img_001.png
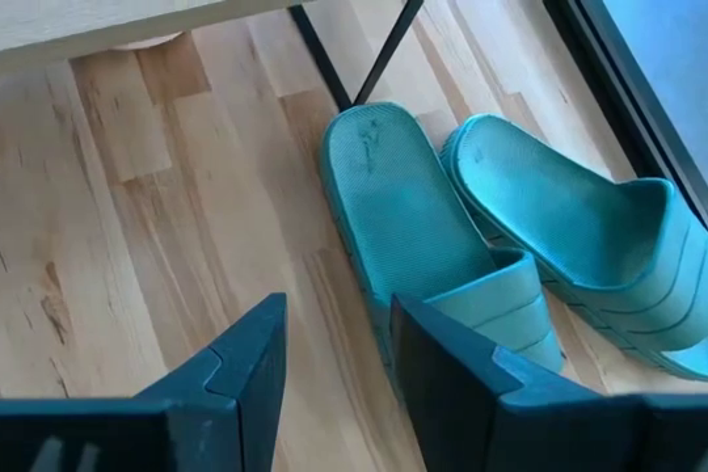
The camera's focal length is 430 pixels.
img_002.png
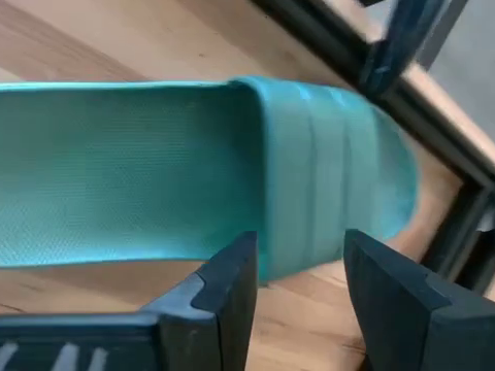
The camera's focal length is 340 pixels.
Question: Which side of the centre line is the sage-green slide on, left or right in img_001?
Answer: right

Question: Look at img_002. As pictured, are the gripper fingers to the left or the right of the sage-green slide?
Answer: right

